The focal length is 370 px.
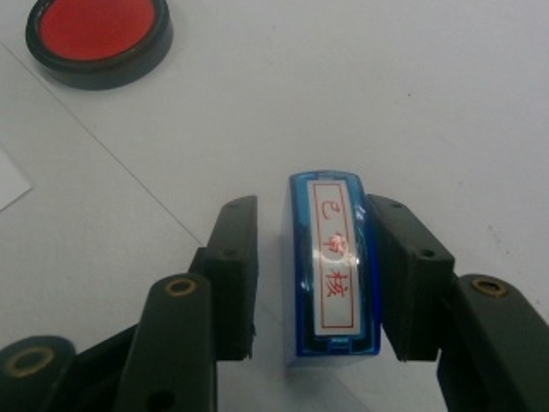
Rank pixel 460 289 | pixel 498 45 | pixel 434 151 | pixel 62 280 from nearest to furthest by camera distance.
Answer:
pixel 460 289
pixel 62 280
pixel 434 151
pixel 498 45

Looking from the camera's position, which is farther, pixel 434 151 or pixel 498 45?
pixel 498 45

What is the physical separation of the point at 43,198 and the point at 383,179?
144mm

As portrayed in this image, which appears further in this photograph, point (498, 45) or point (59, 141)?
point (498, 45)

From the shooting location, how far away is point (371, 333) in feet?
0.257

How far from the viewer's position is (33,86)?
0.181 m

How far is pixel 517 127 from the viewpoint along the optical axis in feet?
0.561

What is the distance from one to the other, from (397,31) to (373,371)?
0.547ft

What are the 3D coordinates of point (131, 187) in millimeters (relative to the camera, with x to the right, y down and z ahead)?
(-61, -8, 158)

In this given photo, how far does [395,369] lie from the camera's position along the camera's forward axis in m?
0.129

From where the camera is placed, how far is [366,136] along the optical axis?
169 mm

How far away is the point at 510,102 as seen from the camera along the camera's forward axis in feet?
0.581

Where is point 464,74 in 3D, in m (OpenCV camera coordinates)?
(0.094, -0.065, 0.184)

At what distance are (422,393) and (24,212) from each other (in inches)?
6.61

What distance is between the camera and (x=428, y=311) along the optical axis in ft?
0.243

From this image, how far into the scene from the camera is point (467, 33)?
0.195 metres

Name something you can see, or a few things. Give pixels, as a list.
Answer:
- blue stamp [331,265]

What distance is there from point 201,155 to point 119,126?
0.042m
